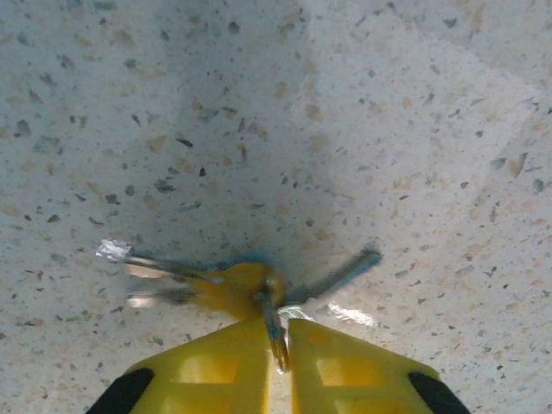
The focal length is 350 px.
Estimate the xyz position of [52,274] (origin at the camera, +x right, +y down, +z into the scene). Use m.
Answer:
(-0.056, 0.017, 0.085)

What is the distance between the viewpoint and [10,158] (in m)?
0.07

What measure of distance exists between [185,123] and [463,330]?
0.335ft

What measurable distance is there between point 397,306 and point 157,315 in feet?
0.22

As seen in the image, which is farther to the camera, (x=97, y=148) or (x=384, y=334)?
(x=384, y=334)

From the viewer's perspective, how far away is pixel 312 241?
89 millimetres

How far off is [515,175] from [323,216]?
0.05m

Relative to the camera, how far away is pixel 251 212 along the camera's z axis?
0.275ft

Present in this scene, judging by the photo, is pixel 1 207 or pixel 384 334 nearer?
pixel 1 207

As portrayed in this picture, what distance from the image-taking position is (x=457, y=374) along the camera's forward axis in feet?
0.38

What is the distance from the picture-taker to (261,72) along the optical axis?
71mm

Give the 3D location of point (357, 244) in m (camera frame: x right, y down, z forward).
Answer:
(0.021, 0.010, 0.091)

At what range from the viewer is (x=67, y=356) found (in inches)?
3.80

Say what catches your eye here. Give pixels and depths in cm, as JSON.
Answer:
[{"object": "key", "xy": [346, 271], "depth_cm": 9.4}, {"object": "padlock", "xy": [241, 289], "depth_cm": 9.1}, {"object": "speckled tabletop", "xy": [364, 102], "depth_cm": 7.6}]

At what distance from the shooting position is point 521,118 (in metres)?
0.08

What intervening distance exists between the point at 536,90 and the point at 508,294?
0.196ft

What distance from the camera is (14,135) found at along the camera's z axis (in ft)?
0.23
